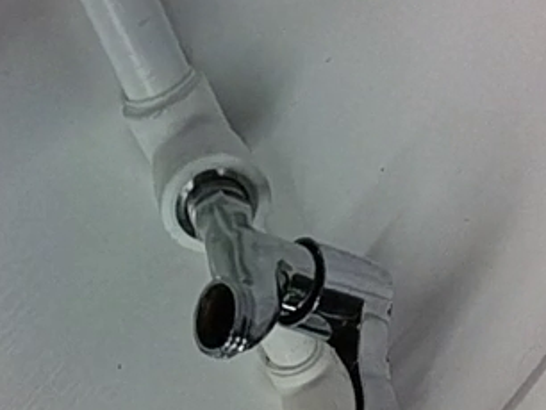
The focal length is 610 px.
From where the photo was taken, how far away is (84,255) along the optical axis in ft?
0.778

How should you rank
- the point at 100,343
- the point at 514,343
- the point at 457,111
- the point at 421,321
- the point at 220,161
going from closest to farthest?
1. the point at 220,161
2. the point at 100,343
3. the point at 457,111
4. the point at 421,321
5. the point at 514,343

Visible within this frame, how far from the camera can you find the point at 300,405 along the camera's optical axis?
297 mm

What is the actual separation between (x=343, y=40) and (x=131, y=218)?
5.30 inches

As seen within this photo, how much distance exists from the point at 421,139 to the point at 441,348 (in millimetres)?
169

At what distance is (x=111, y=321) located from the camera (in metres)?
0.254

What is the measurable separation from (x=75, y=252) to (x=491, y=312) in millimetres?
349

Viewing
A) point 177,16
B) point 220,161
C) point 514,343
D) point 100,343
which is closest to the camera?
point 220,161

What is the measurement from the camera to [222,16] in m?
0.245

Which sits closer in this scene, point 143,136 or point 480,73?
point 143,136

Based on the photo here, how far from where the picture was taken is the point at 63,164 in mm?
221

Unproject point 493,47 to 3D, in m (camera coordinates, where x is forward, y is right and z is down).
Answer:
(0.370, 0.145, -0.101)

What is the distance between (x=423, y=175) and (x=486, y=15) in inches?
4.37

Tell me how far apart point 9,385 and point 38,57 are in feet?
0.446

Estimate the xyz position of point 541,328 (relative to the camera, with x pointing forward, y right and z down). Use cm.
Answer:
(54.1, 25.9, 12.0)

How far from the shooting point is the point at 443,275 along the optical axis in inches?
15.81

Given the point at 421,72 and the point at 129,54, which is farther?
the point at 421,72

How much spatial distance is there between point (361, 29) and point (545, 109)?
21.5cm

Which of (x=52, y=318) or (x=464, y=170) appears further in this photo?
(x=464, y=170)

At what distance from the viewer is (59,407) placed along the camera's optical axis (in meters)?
0.250

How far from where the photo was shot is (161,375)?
0.914 ft

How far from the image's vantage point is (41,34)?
201 mm

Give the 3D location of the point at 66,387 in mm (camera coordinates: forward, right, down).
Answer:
(249, -89, 81)
